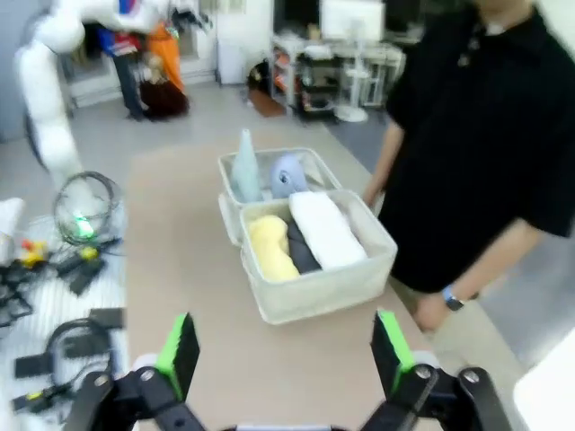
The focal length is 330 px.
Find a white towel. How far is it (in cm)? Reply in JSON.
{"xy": [334, 246], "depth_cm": 63.0}
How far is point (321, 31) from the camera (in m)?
3.043
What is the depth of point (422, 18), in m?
3.811
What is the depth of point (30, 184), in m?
2.415
